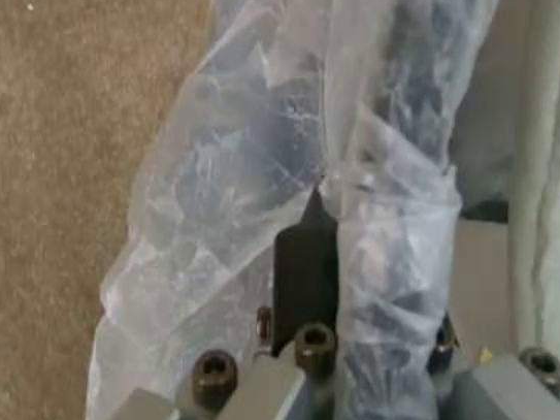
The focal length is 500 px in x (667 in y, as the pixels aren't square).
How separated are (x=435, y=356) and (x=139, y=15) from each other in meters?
0.431

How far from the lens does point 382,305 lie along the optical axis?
0.086 meters

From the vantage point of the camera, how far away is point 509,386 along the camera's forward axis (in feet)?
0.281

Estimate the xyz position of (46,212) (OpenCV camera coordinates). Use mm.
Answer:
(-186, 1, 407)

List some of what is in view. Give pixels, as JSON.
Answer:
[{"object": "crinkly bag", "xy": [252, 144]}]

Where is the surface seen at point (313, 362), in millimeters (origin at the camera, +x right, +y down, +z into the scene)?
(7, 23, 99)

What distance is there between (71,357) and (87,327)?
0.019 m

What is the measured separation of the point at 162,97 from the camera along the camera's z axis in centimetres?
44.6

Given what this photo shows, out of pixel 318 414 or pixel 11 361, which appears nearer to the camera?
pixel 318 414

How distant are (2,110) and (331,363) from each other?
41.6 centimetres

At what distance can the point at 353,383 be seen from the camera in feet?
0.290

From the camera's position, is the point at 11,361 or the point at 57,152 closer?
the point at 11,361

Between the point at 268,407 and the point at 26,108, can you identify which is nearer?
the point at 268,407

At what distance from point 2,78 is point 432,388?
44.6cm

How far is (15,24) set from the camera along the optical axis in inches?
17.72

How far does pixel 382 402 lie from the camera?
8.7cm

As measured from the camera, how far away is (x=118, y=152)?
1.403ft

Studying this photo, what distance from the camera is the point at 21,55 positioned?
1.452 feet
